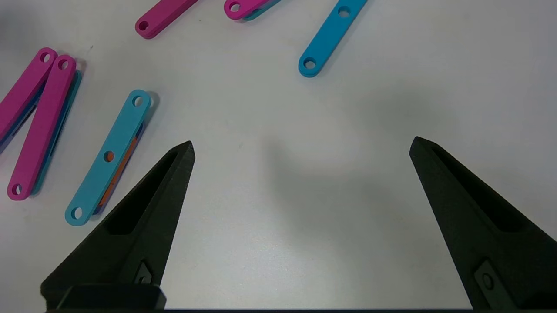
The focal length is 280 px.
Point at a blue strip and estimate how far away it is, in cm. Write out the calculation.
Location: (323, 44)
Opposite edges: (320, 28), (340, 41)
Span in the image = sqrt((340 - 320)**2 + (41 - 28)**2) = 24 px
Actual span ~ 1.9 cm
Distance from the camera = focal length * actual span / span in the image = 280 * 1.9 / 24 = 22.2 cm
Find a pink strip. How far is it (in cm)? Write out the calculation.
Location: (58, 81)
Opposite edges: (16, 200), (68, 55)
Span in the image = sqrt((68 - 16)**2 + (200 - 55)**2) = 154 px
Actual span ~ 12.8 cm
Distance from the camera = focal length * actual span / span in the image = 280 * 12.8 / 154 = 23.3 cm
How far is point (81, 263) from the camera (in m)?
0.070
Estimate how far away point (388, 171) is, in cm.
20.5
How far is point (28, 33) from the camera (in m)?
0.268
